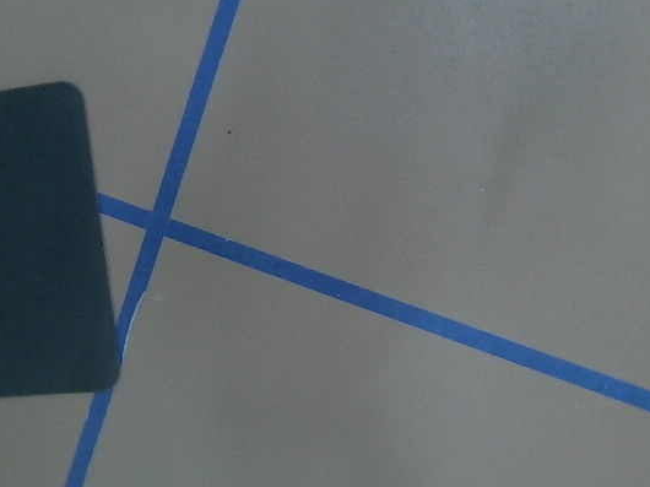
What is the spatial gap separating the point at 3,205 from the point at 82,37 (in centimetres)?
9.9

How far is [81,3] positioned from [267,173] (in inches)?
5.13

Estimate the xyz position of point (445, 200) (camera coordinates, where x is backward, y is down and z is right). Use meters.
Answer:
(-0.283, -0.021, 0.060)

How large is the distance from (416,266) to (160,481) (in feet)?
0.597

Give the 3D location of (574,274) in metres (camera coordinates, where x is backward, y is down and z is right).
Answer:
(-0.280, 0.015, 0.122)

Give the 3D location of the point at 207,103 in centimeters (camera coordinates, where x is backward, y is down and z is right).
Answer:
(-28.9, -7.1, -6.0)

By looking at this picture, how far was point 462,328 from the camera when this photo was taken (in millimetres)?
286

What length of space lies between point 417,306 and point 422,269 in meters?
0.019

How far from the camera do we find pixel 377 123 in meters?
0.283

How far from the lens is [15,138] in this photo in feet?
0.974

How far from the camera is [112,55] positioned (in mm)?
291

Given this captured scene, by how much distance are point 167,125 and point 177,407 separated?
0.150 m

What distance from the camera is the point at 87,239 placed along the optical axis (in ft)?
0.974

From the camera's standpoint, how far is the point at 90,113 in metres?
0.294

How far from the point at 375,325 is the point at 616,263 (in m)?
0.121

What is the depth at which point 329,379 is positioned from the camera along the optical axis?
29.3 cm

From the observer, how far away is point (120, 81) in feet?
0.957

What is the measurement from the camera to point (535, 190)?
0.279 metres
